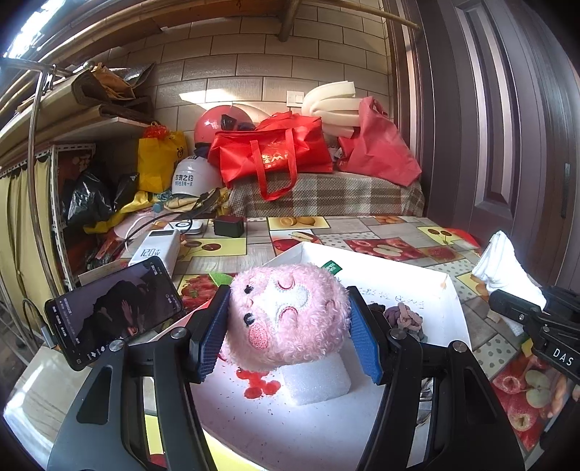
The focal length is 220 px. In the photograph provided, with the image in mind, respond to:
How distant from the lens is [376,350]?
6.7 centimetres

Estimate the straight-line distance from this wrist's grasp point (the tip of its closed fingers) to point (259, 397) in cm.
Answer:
9.9

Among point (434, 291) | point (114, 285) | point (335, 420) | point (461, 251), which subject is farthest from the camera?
point (461, 251)

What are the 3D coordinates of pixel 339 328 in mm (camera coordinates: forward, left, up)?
(97, -24, -42)

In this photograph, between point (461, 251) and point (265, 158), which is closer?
point (461, 251)

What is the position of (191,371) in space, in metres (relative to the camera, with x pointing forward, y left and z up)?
(0.060, 0.032, -0.045)

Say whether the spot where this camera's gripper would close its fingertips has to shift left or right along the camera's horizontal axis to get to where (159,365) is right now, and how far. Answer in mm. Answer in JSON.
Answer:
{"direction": "left", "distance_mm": 41}

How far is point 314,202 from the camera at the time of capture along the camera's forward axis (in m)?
0.758

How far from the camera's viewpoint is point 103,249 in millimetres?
671

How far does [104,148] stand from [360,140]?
1.160 m

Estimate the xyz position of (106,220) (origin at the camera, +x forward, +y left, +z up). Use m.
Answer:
(0.675, 0.723, 0.068)

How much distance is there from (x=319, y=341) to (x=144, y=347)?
2.99 inches

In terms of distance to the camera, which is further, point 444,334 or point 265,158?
point 265,158

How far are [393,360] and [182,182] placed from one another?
2.823ft

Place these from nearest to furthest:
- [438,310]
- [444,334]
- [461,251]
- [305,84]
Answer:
[444,334] → [438,310] → [461,251] → [305,84]

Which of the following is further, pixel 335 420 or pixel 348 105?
pixel 348 105

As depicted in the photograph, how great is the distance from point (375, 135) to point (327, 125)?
19.8 centimetres

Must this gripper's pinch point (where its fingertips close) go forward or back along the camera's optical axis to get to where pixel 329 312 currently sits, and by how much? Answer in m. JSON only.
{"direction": "back", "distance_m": 0.032}

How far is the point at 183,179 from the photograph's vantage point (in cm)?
76.3

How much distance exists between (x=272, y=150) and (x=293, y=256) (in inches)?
18.04

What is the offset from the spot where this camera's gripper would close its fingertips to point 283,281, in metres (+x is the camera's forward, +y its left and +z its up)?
(-0.020, 0.001, 0.013)

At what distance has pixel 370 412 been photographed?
128mm

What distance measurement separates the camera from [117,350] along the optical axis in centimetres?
5.6

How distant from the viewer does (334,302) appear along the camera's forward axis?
10.3 cm

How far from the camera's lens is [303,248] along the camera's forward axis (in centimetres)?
37.2

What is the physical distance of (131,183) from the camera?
2.309 feet

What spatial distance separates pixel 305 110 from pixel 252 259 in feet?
2.134
